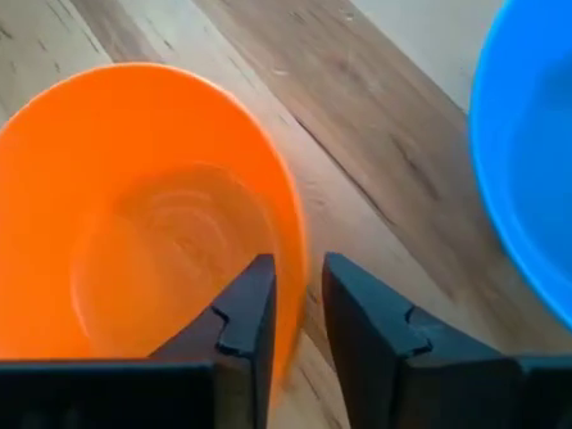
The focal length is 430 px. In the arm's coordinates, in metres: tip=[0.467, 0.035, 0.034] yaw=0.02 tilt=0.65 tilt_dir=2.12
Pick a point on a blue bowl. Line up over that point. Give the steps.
Blue bowl: pixel (570, 147)
Where the gripper would land: (338, 277)
Gap right in the image ≈ 0.074 m
Gap up in the image ≈ 0.040 m
Image right, in the arm's axes = (cos(yaw), sin(yaw)) = (cos(0.02), sin(0.02)) = (1.000, 0.020)
Image up, in the arm's axes = (-sin(yaw), cos(yaw)) = (-0.020, 1.000)
Move = gap right × image right + gap up × image up = 0.074 × (1.000, 0.020) + 0.040 × (-0.020, 1.000) = (0.073, 0.041) m
Target = tip + move = (0.467, 0.035) + (0.073, 0.041) = (0.540, 0.076) m
Length of the move = √(0.073² + 0.041²) = 0.084 m
Already lined up (within 0.02 m)? 0.084 ≥ 0.02, so no
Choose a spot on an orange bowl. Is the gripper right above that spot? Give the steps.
Orange bowl: pixel (122, 217)
Where the gripper would land: (338, 277)
Gap right in the image ≈ -0.071 m
Gap up in the image ≈ 0.020 m
Image right, in the arm's axes = (cos(yaw), sin(yaw)) = (cos(0.02), sin(0.02)) = (1.000, 0.020)
Image up, in the arm's axes = (-sin(yaw), cos(yaw)) = (-0.020, 1.000)
Move = gap right × image right + gap up × image up = -0.071 × (1.000, 0.020) + 0.020 × (-0.020, 1.000) = (-0.071, 0.019) m
Target = tip + move = (0.467, 0.035) + (-0.071, 0.019) = (0.396, 0.054) m
Length of the move = √((-0.071)² + 0.019²) = 0.073 m
Lined up (within 0.02 m)? 0.073 ≥ 0.02, so no
